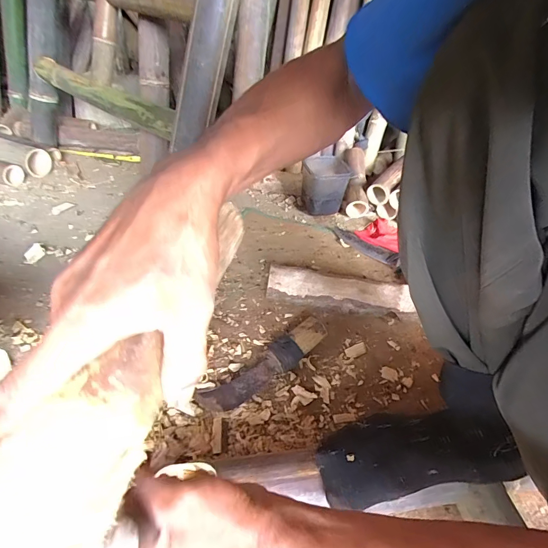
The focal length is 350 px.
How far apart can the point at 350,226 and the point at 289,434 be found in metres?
0.574

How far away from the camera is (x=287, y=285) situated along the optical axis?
650 millimetres

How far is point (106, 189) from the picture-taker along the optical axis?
3.063ft

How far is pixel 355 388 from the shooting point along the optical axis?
22.15 inches

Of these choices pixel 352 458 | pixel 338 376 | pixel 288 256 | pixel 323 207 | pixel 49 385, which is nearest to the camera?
pixel 49 385

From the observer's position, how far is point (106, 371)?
0.187 m

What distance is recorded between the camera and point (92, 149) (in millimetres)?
1079

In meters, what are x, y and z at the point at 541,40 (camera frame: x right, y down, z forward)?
(0.127, -0.111, 0.166)

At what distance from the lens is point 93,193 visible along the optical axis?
0.914 metres

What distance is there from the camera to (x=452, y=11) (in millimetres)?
212

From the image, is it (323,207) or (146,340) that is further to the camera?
(323,207)

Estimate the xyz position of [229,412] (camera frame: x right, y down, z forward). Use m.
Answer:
(-0.064, 0.201, 0.507)

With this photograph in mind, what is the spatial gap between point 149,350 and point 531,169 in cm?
23.0

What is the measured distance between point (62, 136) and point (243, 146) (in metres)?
1.110

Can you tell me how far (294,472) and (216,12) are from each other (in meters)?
0.709

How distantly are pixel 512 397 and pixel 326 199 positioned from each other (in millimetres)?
680

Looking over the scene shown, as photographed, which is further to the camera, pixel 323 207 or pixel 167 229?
pixel 323 207

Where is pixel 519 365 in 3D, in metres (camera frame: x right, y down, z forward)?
(0.186, 0.069, 0.265)

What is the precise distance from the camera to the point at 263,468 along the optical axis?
39.5cm

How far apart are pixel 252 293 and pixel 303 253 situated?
177mm

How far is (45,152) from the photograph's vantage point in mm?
936

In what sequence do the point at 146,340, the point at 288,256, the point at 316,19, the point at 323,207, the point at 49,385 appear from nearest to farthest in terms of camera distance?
the point at 49,385 < the point at 146,340 < the point at 288,256 < the point at 323,207 < the point at 316,19
